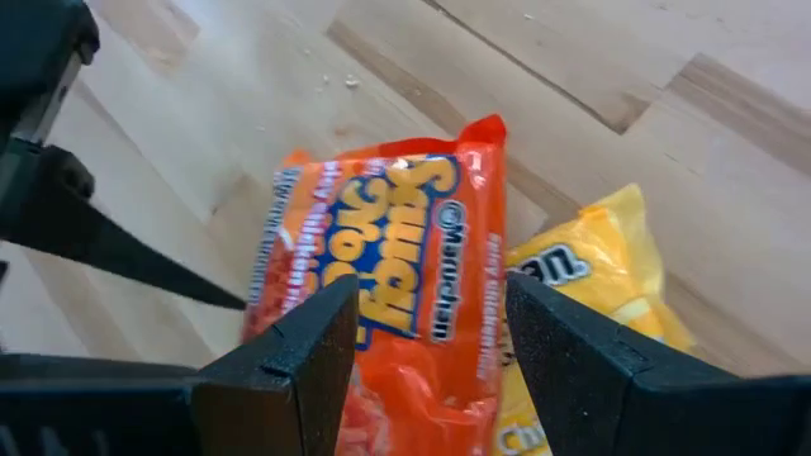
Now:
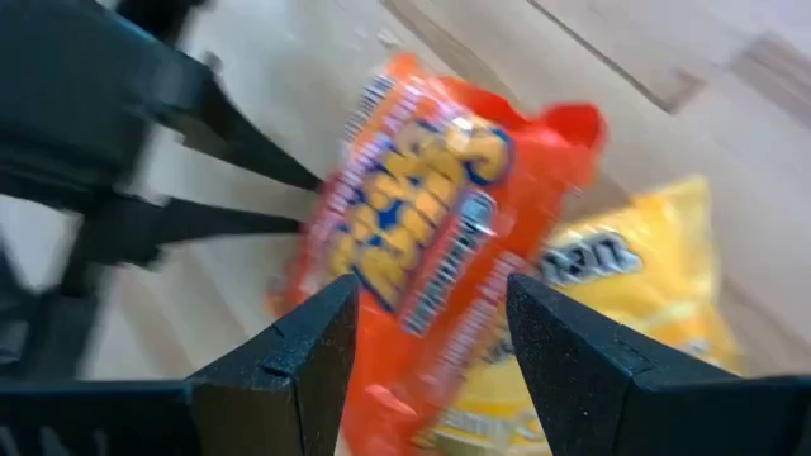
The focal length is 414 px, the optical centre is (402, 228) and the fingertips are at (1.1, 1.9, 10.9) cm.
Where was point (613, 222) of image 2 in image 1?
[559, 233]
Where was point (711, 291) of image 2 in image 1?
[660, 290]
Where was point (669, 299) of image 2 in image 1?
[622, 300]
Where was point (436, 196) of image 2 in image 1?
[406, 223]
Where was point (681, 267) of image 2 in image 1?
[628, 270]
